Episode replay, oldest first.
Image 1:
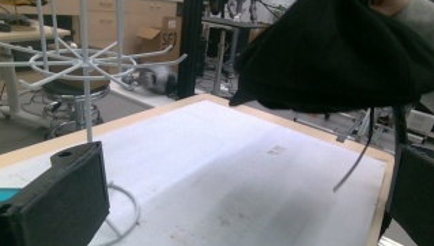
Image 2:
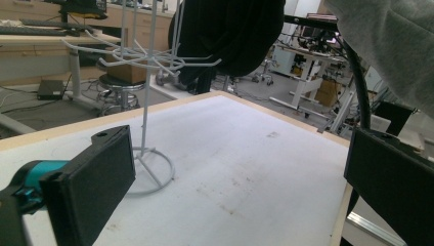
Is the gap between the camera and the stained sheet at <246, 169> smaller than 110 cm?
yes

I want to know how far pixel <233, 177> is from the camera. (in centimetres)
43.8 cm

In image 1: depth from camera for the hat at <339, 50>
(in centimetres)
29.0 cm

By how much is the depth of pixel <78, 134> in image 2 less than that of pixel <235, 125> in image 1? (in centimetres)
28.6 cm

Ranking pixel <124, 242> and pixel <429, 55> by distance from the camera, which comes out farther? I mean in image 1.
pixel <124, 242>

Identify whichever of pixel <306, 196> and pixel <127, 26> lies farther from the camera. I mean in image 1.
pixel <127, 26>

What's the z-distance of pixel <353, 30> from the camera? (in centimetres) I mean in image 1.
28.9 cm

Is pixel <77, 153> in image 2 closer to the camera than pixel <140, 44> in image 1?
yes

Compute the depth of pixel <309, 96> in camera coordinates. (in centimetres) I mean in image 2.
381.0 cm

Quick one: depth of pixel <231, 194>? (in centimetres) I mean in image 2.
39.4 cm

